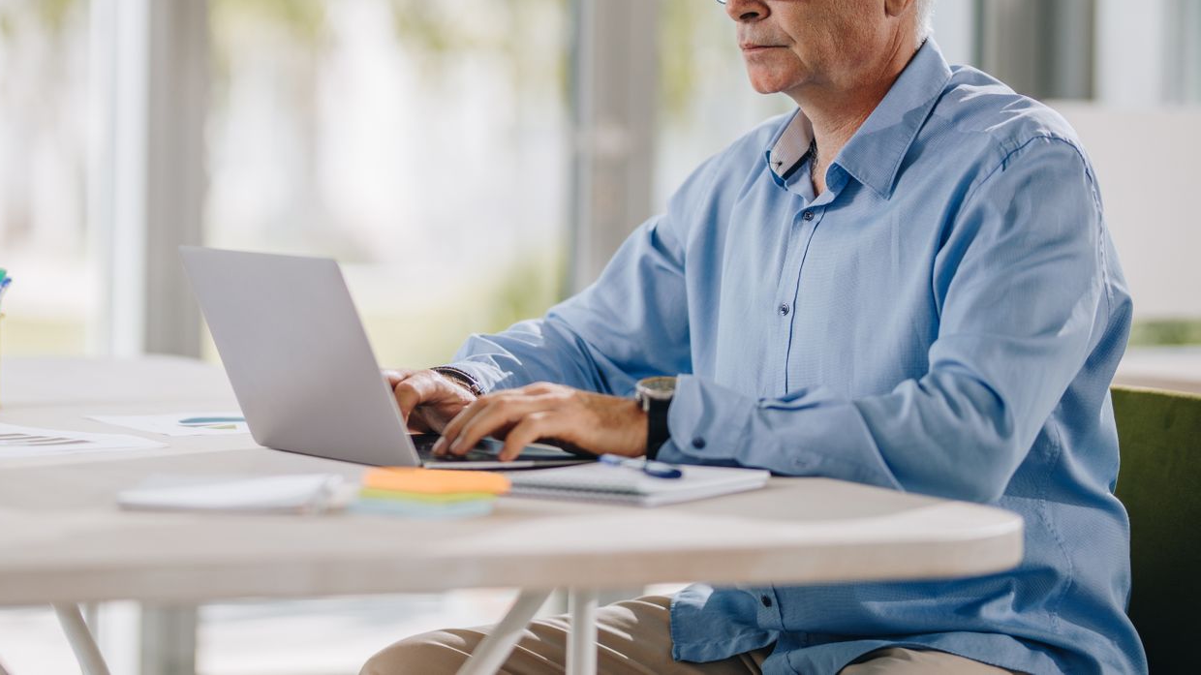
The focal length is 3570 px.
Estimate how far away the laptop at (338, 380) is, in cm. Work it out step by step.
Edge pixels: (184, 249), (579, 459)
True span ≈ 43.4 cm
Apparent span = √((579 - 184)² + (459 - 249)²) = 447 px
Depth = focal length × true span / apparent span = 3570 × 43.4 / 447 = 346.6 cm
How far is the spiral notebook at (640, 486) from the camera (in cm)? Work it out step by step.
Edge pixels: (512, 471), (748, 491)
True span ≈ 22.0 cm
Apparent span = √((748 - 512)² + (491 - 471)²) = 237 px
Depth = focal length × true span / apparent span = 3570 × 22.0 / 237 = 331.4 cm
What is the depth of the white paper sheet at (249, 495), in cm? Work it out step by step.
Edge pixels: (120, 493), (354, 492)
True span ≈ 21.0 cm
Apparent span = √((354 - 120)² + (493 - 492)²) = 234 px
Depth = focal length × true span / apparent span = 3570 × 21.0 / 234 = 320.4 cm
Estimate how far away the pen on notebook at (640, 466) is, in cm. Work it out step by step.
Edge pixels: (599, 456), (683, 475)
True span ≈ 8.2 cm
Apparent span = √((683 - 599)² + (475 - 456)²) = 86 px
Depth = focal length × true span / apparent span = 3570 × 8.2 / 86 = 340.4 cm
